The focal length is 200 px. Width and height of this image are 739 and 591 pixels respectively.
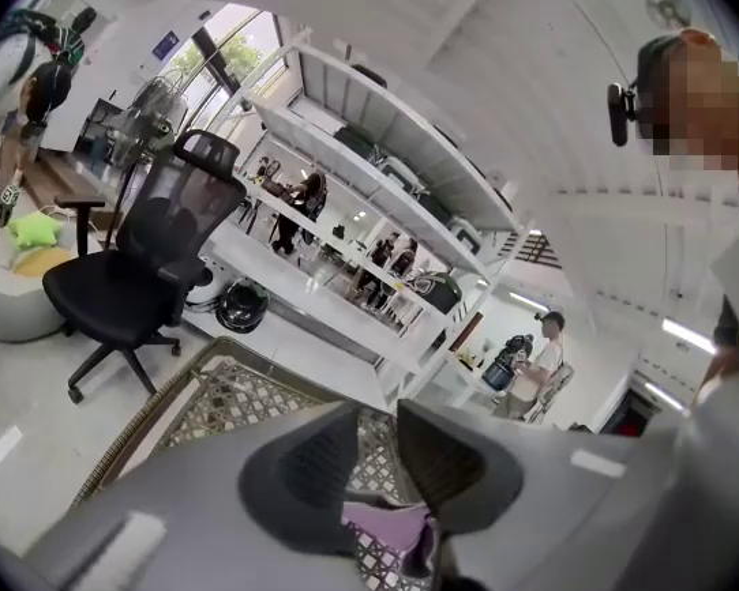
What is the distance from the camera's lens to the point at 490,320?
5.02 metres

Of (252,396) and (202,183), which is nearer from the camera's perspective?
(252,396)

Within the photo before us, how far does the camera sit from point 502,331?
181.22 inches

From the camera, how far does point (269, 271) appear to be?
1.20 metres

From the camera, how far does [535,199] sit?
1759 millimetres

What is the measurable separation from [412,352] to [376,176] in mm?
1386

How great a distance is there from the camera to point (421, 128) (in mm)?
965

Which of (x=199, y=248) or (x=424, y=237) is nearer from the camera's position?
(x=199, y=248)

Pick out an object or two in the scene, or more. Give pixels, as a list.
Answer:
- cloth (393, 524)

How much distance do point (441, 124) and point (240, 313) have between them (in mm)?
1826

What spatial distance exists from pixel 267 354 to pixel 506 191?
8.502 feet

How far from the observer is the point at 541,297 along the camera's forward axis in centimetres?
389.0

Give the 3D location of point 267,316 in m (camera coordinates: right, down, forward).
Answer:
(-0.843, 0.172, 1.592)

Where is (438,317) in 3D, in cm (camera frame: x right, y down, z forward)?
(46.5, 15.0, 133.6)

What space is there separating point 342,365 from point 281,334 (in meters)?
0.58

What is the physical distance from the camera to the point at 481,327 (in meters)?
5.10

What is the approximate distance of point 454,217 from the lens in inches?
52.57

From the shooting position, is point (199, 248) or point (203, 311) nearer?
point (199, 248)
